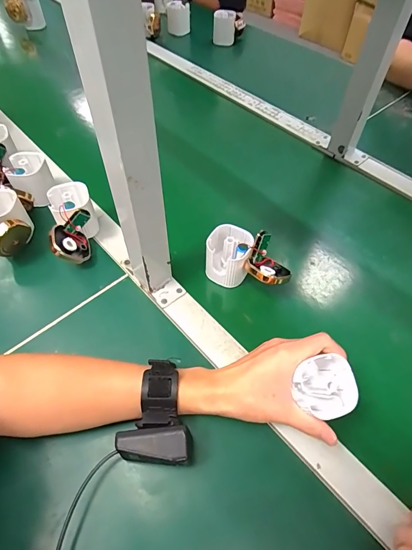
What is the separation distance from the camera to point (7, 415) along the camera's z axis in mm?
306

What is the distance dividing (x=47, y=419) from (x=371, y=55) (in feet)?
2.07

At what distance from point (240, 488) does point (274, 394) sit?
100mm

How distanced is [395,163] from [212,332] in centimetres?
50.6

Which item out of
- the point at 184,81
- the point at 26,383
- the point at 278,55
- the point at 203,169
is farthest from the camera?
the point at 278,55

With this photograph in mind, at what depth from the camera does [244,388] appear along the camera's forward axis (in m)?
0.32

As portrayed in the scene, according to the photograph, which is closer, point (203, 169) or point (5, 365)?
point (5, 365)

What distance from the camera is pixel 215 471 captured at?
1.091 ft

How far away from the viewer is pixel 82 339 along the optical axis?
43.5 cm

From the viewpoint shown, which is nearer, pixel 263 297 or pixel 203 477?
pixel 203 477

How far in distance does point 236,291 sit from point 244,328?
0.07 meters

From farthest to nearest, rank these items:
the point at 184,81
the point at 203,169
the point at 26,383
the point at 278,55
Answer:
the point at 278,55, the point at 184,81, the point at 203,169, the point at 26,383

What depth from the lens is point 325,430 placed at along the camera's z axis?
0.31 metres

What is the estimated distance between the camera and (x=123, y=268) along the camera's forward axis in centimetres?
47.4

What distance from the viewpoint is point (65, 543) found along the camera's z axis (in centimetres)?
29.5

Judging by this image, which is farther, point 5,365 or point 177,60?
point 177,60

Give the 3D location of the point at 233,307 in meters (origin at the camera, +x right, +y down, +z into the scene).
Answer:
(0.041, 0.048, 0.501)

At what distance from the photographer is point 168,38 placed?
1.01 meters

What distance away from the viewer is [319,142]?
0.67 meters

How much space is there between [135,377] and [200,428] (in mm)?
86

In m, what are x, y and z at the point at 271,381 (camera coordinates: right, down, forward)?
(0.061, 0.100, 0.318)

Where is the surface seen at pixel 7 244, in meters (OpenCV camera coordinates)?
(-0.262, -0.040, 0.447)

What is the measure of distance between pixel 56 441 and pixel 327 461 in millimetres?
273
